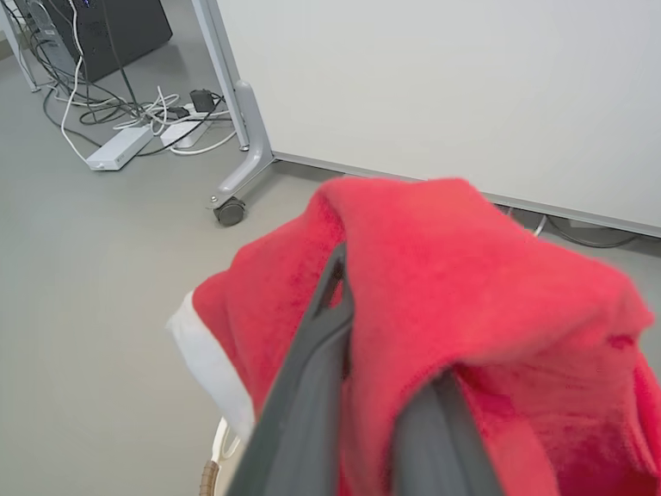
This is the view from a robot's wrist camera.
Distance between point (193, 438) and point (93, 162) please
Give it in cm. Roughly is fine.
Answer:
87 cm
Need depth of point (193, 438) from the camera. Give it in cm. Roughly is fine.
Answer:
61 cm
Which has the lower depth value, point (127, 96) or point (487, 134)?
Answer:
Point (487, 134)
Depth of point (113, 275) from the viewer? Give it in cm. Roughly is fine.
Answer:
88 cm
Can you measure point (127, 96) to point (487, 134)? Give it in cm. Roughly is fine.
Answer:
137 cm
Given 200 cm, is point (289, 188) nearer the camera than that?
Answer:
Yes
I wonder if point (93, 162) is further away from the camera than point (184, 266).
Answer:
Yes
